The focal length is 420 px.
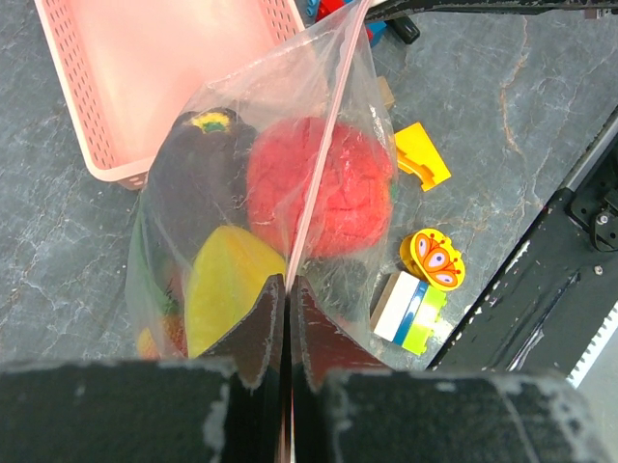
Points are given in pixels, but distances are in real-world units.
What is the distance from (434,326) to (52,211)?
39.2cm

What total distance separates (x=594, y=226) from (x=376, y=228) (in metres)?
0.385

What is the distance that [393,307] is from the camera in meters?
0.389

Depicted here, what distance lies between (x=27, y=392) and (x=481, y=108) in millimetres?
507

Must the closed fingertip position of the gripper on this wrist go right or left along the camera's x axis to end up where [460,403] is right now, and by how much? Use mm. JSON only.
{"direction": "right", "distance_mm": 19}

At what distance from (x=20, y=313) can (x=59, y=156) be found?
0.156 metres

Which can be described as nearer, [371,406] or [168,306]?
[371,406]

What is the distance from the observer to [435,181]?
0.415m

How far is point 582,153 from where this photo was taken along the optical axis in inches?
18.71

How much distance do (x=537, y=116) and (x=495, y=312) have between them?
0.740 ft

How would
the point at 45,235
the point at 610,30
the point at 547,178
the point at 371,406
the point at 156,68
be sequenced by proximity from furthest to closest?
the point at 610,30, the point at 547,178, the point at 156,68, the point at 45,235, the point at 371,406

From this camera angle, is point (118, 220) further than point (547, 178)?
No

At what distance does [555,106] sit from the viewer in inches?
18.87

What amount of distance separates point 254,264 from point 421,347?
0.274 meters

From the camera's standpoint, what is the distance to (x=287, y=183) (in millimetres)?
160

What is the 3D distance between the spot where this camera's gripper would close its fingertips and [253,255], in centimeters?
2.3

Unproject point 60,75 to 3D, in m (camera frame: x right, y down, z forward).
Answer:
(-0.203, -0.127, 0.332)

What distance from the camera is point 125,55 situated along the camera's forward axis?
1.391ft

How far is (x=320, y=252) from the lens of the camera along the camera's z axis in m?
0.166

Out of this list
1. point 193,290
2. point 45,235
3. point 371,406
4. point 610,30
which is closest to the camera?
point 371,406

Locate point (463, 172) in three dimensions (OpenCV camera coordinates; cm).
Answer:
(16.5, -6.4, 45.3)

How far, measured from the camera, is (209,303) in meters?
0.172

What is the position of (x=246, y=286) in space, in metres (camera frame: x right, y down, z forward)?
(-0.025, 0.022, 0.163)

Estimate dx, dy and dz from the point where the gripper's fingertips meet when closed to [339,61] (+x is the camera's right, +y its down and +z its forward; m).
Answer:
(0.019, -0.083, 0.008)

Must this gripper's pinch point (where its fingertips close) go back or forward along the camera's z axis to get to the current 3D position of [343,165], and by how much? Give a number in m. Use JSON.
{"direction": "forward", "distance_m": 0.020}

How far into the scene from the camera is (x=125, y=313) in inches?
15.33

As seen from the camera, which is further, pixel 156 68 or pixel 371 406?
pixel 156 68
